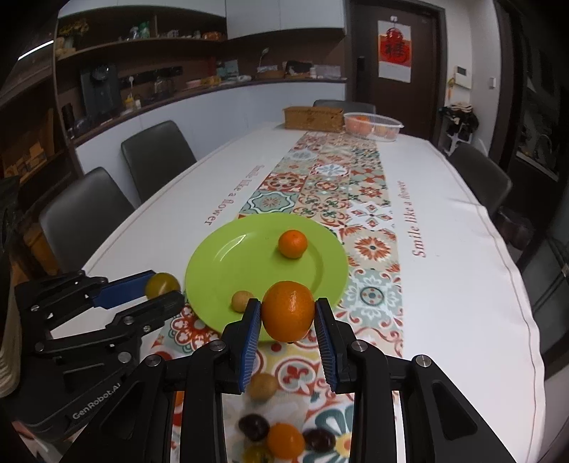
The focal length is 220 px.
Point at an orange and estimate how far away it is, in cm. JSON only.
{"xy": [287, 307], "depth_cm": 10.7}
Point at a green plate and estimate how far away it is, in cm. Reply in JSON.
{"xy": [240, 256], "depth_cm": 32.1}
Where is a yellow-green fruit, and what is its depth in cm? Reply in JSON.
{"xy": [160, 283], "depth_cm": 14.0}
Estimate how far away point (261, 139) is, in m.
0.79
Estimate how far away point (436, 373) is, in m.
0.05
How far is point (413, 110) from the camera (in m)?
1.65
